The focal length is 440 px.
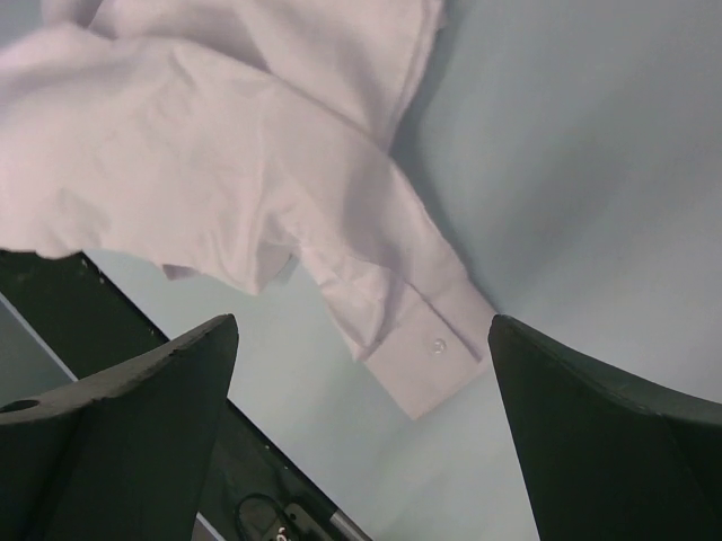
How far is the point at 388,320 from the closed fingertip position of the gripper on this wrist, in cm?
16.9

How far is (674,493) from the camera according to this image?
6.2 cm

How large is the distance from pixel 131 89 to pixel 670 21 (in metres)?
0.312

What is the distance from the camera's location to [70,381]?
476 millimetres

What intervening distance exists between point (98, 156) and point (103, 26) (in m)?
0.089

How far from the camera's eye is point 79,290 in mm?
444

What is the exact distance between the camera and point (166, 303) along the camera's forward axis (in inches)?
15.90

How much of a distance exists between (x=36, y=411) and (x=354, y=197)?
21.3cm

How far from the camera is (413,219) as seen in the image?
0.948ft

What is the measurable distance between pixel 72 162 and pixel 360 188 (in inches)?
7.92

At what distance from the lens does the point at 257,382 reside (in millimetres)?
377

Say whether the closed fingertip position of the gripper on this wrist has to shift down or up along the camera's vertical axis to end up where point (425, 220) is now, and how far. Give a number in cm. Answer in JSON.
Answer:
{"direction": "up", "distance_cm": 5.1}

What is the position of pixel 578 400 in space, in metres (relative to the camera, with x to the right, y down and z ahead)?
(0.043, 0.026, 0.089)

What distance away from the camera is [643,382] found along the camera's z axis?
0.291 feet

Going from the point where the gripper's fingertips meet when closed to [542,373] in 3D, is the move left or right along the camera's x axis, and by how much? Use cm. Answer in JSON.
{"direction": "right", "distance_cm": 4.4}

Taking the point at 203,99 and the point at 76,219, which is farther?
the point at 76,219

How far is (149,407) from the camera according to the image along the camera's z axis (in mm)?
91

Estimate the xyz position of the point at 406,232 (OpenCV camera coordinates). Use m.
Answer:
(0.027, -0.027, 0.296)

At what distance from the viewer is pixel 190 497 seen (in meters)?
0.111

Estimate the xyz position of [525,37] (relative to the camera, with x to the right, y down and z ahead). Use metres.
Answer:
(0.093, -0.138, 0.255)

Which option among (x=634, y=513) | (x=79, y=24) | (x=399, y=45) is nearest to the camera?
(x=634, y=513)

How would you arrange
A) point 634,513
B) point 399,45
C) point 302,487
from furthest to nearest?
point 302,487 → point 399,45 → point 634,513

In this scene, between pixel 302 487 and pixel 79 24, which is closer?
pixel 79 24

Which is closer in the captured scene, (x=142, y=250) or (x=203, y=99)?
(x=203, y=99)

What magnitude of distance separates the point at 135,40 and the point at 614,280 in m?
0.329

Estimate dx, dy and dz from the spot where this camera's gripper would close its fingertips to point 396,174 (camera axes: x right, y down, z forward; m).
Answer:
(0.020, -0.078, 0.123)

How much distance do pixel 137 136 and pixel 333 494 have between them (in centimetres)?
31.0
